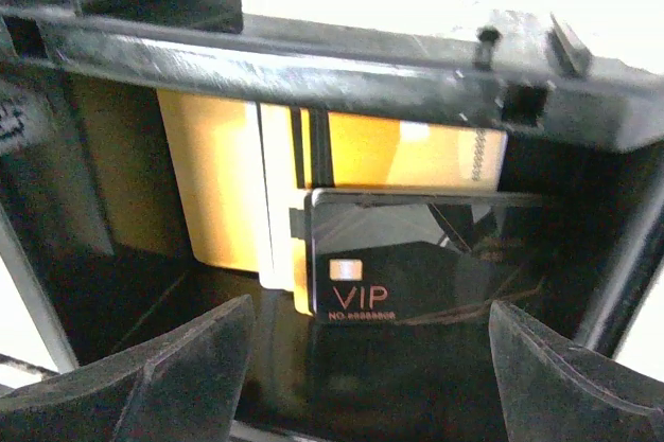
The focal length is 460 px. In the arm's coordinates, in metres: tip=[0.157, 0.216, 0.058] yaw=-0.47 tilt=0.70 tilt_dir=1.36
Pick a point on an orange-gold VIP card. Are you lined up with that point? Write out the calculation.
Orange-gold VIP card: at (327, 148)
Going straight down, the gripper lands at: (384, 291)
Gap right in the picture ≈ -0.017 m
Gap up in the picture ≈ 0.051 m
Picture right, in the arm's axes = (cos(yaw), sin(yaw)) = (cos(-0.47), sin(-0.47)) = (0.892, -0.453)
Picture up, in the arm's axes = (-sin(yaw), cos(yaw)) = (0.453, 0.892)
Move = gap right · picture right + gap up · picture up = -0.017 · (0.892, -0.453) + 0.051 · (0.453, 0.892) = (0.008, 0.053) m
Goal = tip + move = (0.157, 0.216) + (0.008, 0.053) = (0.165, 0.269) m
Distance to move = √(0.008² + 0.053²) = 0.054 m
Lined up (within 0.02 m)? 0.054 ≥ 0.02, so no
